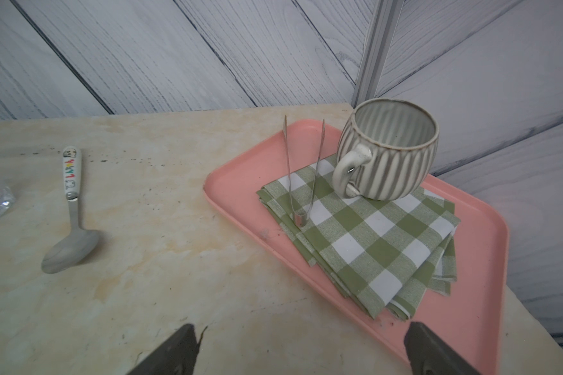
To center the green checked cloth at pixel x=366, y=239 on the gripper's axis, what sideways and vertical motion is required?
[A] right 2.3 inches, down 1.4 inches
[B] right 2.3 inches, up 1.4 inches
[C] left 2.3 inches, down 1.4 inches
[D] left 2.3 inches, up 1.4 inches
A
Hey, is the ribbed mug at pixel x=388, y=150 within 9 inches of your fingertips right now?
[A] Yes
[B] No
A
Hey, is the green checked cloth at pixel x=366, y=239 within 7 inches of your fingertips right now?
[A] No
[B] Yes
B
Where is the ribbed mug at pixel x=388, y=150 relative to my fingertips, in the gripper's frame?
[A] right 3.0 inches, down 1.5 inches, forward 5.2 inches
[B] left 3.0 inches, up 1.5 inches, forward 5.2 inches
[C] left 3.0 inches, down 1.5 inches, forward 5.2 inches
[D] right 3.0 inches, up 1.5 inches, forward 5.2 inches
D
